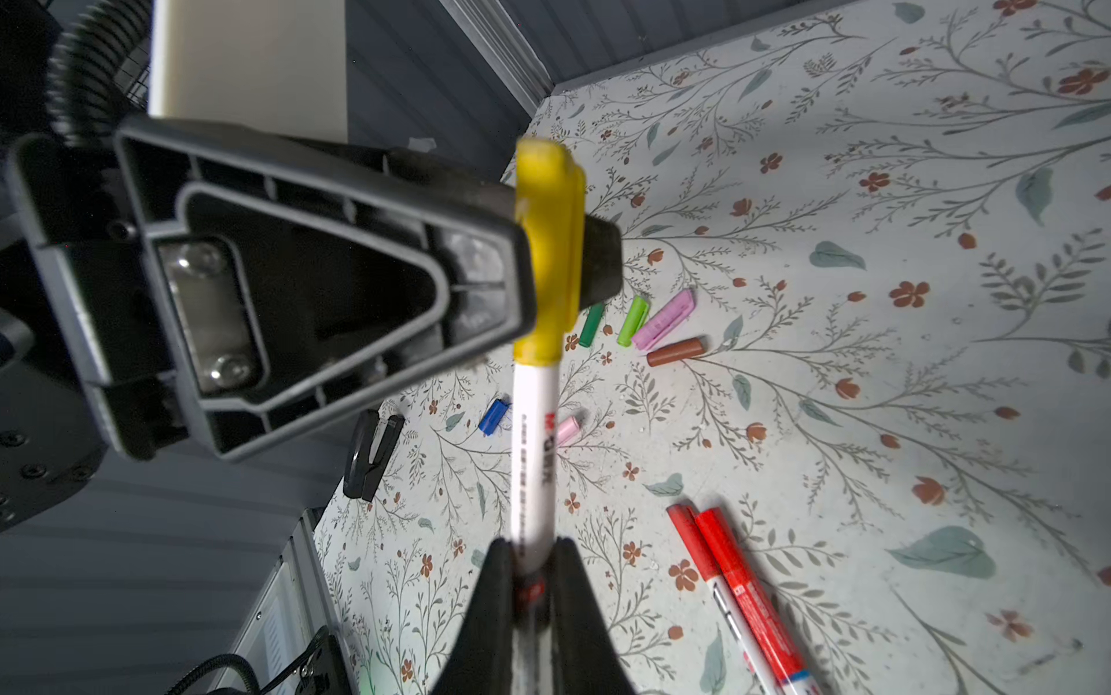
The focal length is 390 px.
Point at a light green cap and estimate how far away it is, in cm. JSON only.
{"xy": [633, 319], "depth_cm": 32.6}
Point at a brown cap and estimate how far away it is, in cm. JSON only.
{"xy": [674, 351], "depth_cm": 29.0}
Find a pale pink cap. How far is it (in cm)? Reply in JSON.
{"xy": [569, 430], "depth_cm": 32.0}
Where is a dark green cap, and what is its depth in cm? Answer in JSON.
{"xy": [592, 324], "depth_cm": 35.8}
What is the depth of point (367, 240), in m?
0.065
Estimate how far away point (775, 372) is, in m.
0.249
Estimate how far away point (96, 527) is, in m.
0.458
